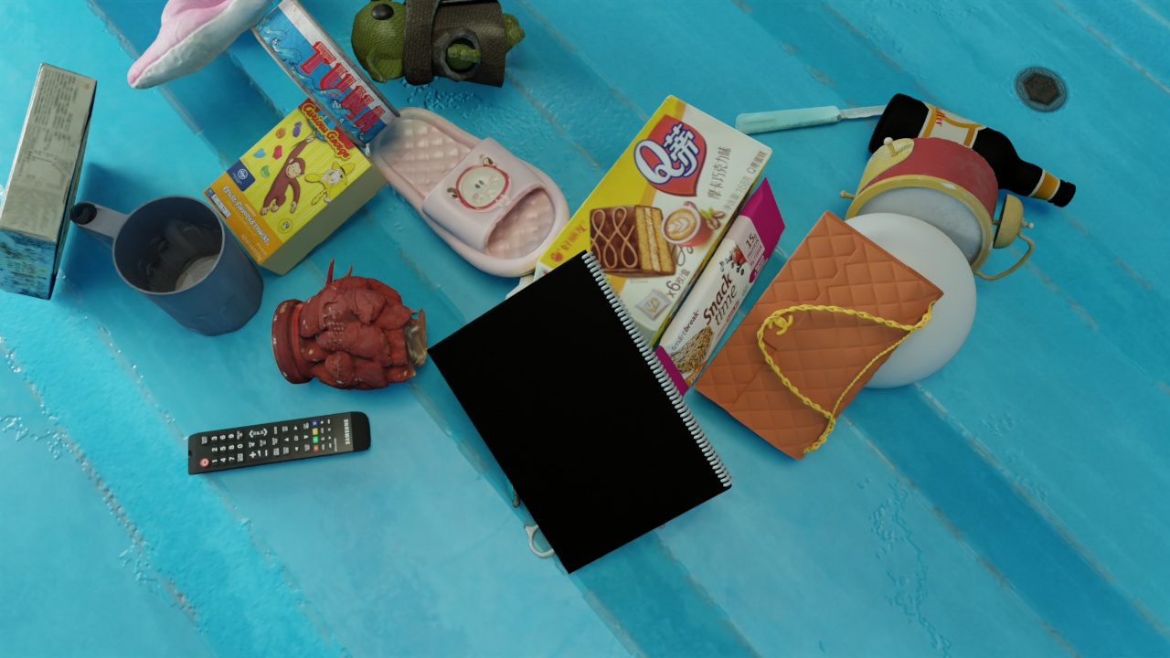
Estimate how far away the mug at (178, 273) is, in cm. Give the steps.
Endpoints: (85, 200), (220, 335)
Real size: about 15.5 cm
Apparent size = sqrt((220 - 85)^2 + (335 - 200)^2) = 191 px
Focal length: about 840 px
Distance = focal length * real size / apparent size = 840 * 15.5 / 191 = 68.2 cm
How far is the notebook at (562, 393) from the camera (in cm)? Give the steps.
Endpoints: (507, 299), (652, 530)
Real size: about 20.8 cm
Apparent size = sqrt((652 - 507)^2 + (530 - 299)^2) = 273 px
Distance = focal length * real size / apparent size = 840 * 20.8 / 273 = 64.0 cm
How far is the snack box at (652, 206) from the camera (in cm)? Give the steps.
Endpoints: (769, 147), (646, 339)
Real size: about 19.4 cm
Apparent size = sqrt((769 - 646)^2 + (339 - 147)^2) = 228 px
Distance = focal length * real size / apparent size = 840 * 19.4 / 228 = 71.5 cm
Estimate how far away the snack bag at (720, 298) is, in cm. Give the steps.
Endpoints: (776, 201), (669, 373)
Real size: about 17.4 cm
Apparent size = sqrt((776 - 669)^2 + (373 - 201)^2) = 203 px
Distance = focal length * real size / apparent size = 840 * 17.4 / 203 = 72.0 cm
